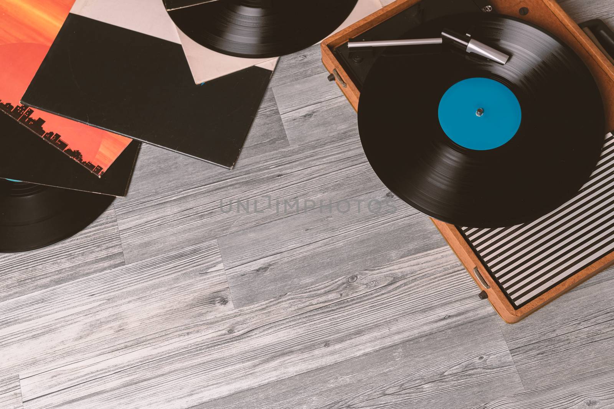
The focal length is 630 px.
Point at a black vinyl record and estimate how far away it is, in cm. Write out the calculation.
Location: (496, 164)
Endpoints: (358, 118), (604, 131)
Apparent size = sqrt((604 - 358)**2 + (131 - 118)**2) = 246 px
Real size ~ 30.0 cm
Depth = focal length * real size / apparent size = 630 * 30.0 / 246 = 76.8 cm
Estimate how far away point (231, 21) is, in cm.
82.4
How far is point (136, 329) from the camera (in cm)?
94.6
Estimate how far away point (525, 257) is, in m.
0.78
